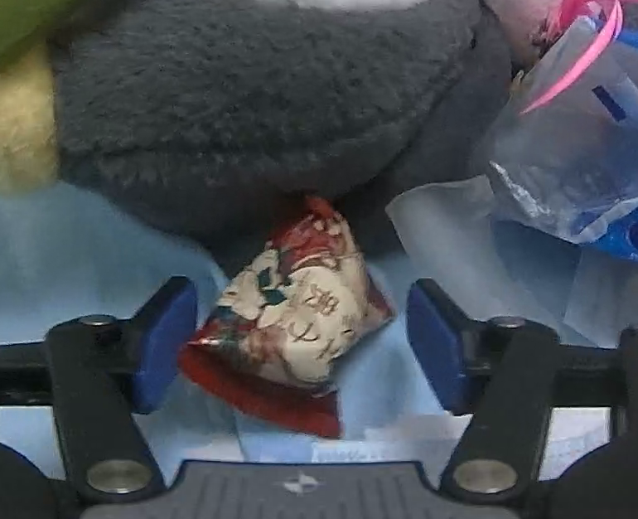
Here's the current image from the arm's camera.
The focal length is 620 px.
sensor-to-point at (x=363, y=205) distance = 18.9 centimeters
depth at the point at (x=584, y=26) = 14.7 centimeters
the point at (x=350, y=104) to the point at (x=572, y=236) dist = 7.6 centimeters
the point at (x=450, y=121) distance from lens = 18.4 centimeters
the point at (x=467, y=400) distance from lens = 10.3 centimeters
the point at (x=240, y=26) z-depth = 14.2 centimeters
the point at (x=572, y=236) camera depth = 17.2 centimeters
